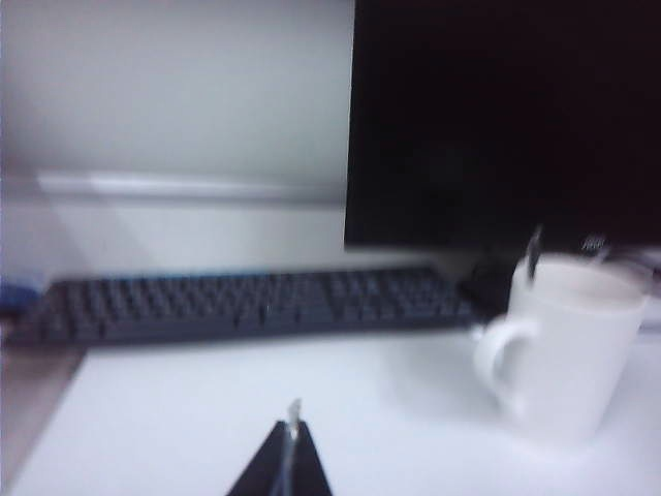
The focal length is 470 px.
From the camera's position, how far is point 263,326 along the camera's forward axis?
1.446ft

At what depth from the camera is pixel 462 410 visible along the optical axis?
1.233ft

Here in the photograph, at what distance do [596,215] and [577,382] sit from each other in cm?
24.9

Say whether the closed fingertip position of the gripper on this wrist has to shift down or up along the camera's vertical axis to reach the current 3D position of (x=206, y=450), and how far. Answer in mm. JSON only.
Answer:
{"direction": "down", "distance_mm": 99}

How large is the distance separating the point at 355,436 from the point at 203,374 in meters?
0.143

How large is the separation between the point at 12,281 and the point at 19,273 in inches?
1.28

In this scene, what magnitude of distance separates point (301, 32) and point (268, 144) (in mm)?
140

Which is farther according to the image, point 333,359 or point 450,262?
point 450,262

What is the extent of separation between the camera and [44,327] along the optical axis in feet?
1.374

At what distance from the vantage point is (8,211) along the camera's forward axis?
1.966ft

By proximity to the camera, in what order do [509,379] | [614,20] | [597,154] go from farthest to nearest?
[597,154]
[614,20]
[509,379]

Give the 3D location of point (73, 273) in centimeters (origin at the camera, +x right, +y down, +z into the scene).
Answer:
(-35.7, 3.2, 63.4)

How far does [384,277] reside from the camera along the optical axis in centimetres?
55.2

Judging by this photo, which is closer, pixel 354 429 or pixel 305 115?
pixel 354 429

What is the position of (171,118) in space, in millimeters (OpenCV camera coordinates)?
(-210, -165, 592)

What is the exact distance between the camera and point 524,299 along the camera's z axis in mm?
320

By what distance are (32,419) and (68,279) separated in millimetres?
206

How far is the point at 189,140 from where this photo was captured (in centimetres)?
60.3

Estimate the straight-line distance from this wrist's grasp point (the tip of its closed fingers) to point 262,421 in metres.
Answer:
0.276

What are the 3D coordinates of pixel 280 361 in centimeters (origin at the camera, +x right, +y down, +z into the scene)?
(-5.3, 10.2, 42.6)

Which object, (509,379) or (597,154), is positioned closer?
(509,379)

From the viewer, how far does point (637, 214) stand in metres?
0.503

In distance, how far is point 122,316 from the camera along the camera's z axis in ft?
1.449

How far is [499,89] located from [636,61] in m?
0.135

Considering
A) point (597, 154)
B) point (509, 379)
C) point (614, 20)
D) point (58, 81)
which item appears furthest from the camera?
point (58, 81)

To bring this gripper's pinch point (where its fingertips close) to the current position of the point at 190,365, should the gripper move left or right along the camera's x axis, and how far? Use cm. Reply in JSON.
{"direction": "left", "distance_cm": 12.1}

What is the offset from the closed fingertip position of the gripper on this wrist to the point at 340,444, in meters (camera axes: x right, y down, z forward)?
(0.010, 0.101, 0.239)
